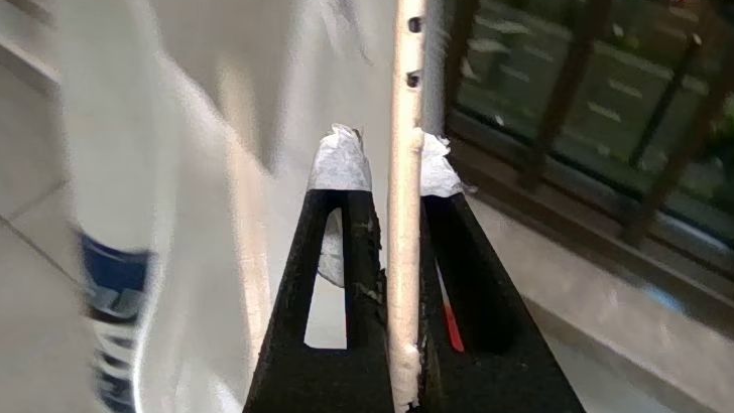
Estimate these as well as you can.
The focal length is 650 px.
From the camera's point of view, how much farther is point (0, 173) than point (576, 283)? Answer in a sentence.
It's 393mm deeper.
From the camera's point of view, how much farther is point (657, 327) than point (722, 119)? Answer in a sentence.
It's 105mm deeper.
how far point (514, 116) from point (0, 173)
Tell me briefly.
Close to 936mm.
